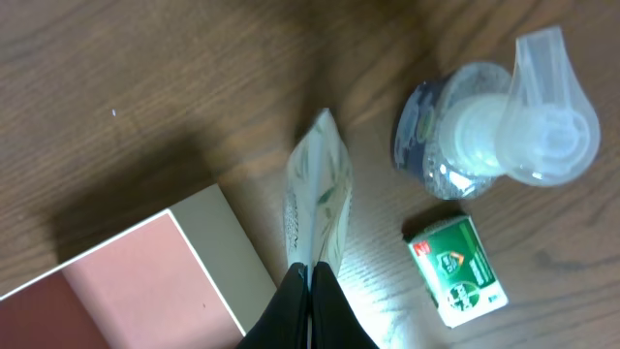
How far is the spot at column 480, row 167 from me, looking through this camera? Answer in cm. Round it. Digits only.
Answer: 15
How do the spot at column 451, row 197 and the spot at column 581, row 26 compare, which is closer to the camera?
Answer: spot at column 451, row 197
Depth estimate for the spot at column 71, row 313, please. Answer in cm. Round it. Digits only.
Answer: 30
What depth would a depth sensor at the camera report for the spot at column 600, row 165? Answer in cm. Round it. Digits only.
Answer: 27
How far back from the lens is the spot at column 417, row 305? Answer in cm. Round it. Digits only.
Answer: 30
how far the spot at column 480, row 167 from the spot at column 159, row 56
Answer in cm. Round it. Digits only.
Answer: 27
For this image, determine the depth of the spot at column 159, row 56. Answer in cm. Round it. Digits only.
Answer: 28
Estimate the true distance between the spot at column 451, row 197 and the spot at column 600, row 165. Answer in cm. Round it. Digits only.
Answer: 19
